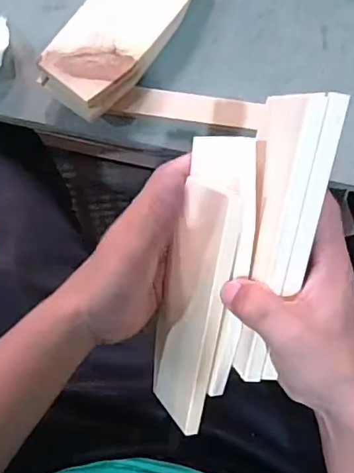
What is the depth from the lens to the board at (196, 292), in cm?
36.5
